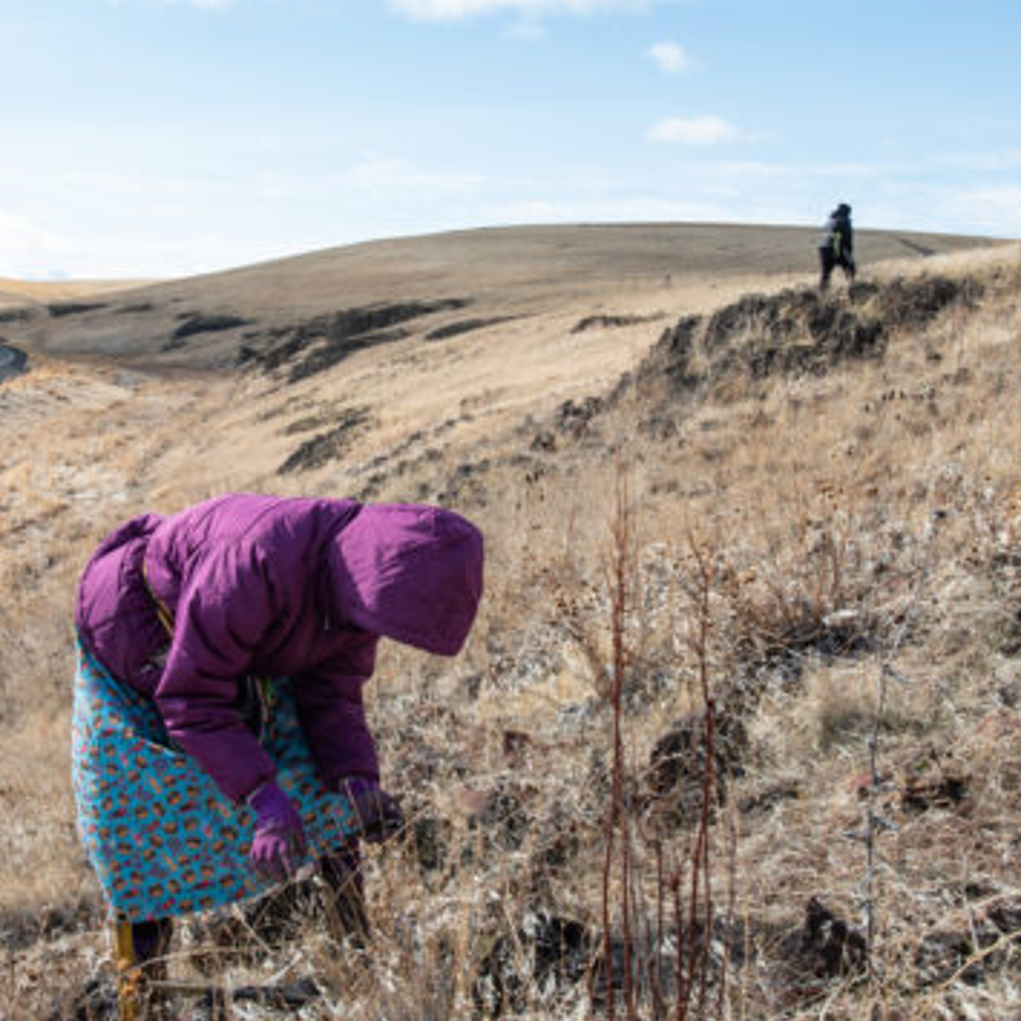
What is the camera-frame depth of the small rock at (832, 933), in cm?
217.6
